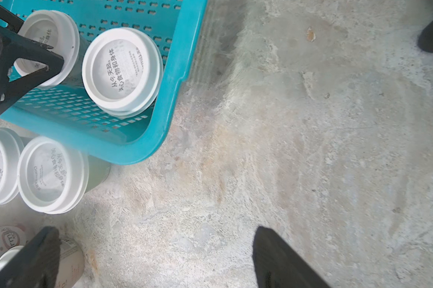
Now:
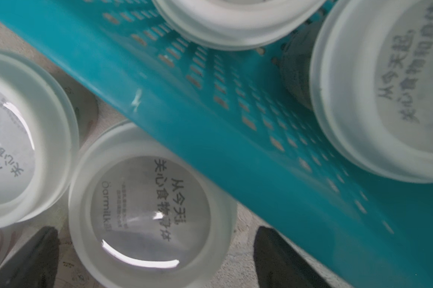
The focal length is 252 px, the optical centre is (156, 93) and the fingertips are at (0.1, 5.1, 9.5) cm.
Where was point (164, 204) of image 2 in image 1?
[55, 166]
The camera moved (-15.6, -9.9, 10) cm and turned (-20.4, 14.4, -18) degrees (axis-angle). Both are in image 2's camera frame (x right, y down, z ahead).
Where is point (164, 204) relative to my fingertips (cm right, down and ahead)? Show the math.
Same point in image 1: (55, 166)
Lens distortion: small
Without the rotation = (55, 166) rotated by (20.4, -14.4, 18) degrees = (-32, 29)
Shift in x = -32 - 164 = -196 px
Pixels from centre = -32 - 156 = -188 px
Depth = (focal length * move right - pixels from centre * move ahead) / shift = (252 * (-15.6) - (-188) * 10) / (-196) = (-3931.2 - (-1880)) / (-196) = -2051.2 / (-196) = 10.5 cm
Right of the camera: about 0.3 cm
Down from the camera: about 4.3 cm
Offset = (right, down, depth) - fingertips = (0.3, 4.3, 10.5) - (0.1, 5.1, 9.5) = (0.2, -0.8, 1.0) cm
Would the fingertips close on that exact spot? maybe
